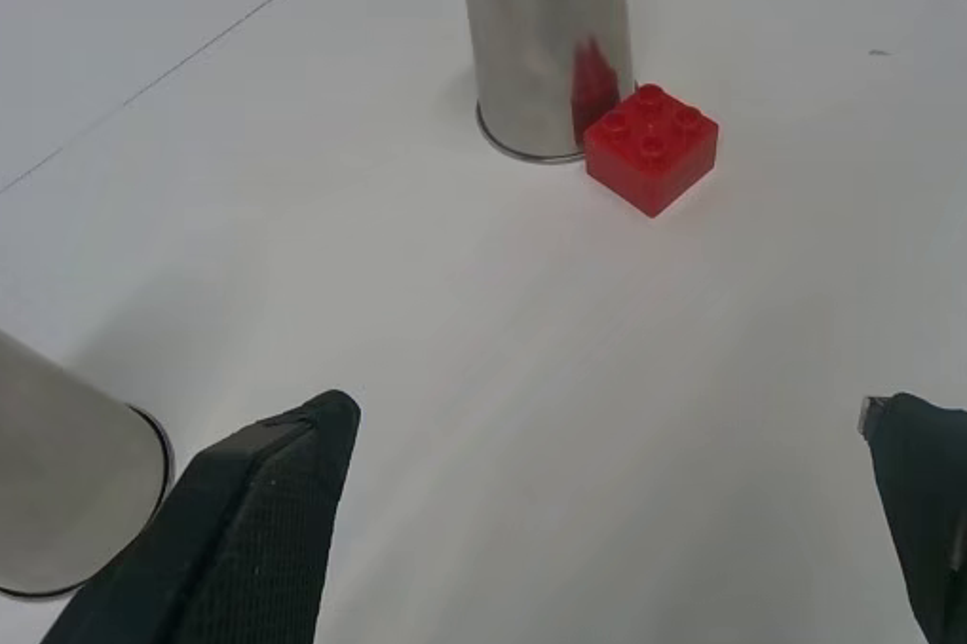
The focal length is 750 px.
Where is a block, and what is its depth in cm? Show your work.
Pixel: (652, 145)
Edge pixels: (618, 193), (682, 103)
Span in pixels = sqrt((682 - 618)^2 + (193 - 103)^2) = 110 px
Real span ≈ 3.6 cm
Distance from the camera = focal length * real span / span in pixels = 750 * 3.6 / 110 = 24.5 cm
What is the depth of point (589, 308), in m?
0.23
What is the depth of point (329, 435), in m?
0.09
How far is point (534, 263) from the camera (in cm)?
24.5
